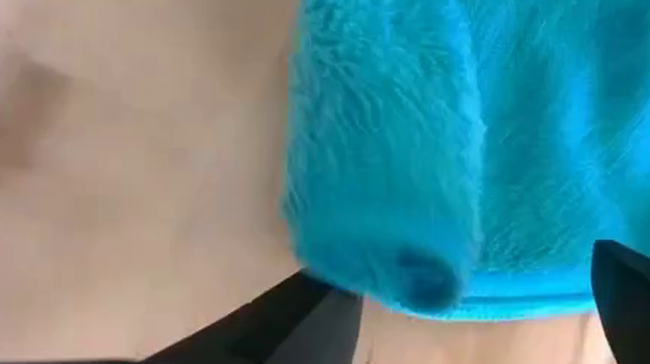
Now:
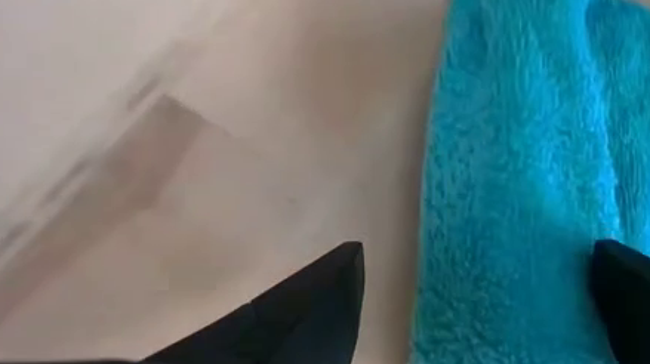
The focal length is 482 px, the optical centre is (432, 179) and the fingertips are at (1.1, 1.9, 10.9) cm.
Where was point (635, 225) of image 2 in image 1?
[553, 123]
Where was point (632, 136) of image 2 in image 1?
[542, 35]
